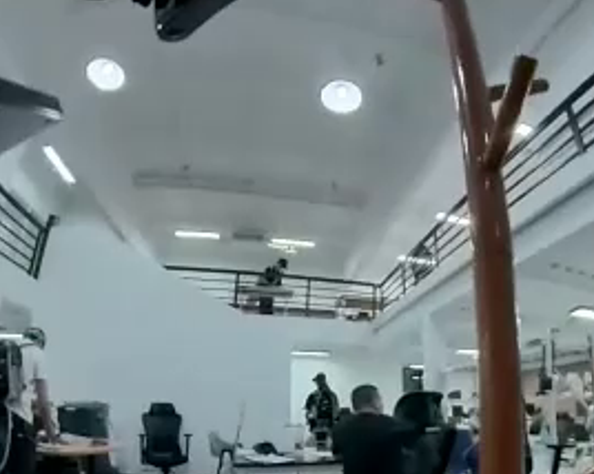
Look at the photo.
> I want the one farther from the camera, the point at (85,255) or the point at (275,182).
the point at (275,182)
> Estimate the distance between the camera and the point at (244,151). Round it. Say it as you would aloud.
seven hundred twenty-three centimetres
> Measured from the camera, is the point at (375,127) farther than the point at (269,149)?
no
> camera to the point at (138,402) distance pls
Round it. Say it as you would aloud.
four hundred twenty-four centimetres
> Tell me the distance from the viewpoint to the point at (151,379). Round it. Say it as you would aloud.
four hundred forty-five centimetres
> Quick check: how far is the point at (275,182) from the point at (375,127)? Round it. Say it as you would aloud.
two hundred seventy-one centimetres
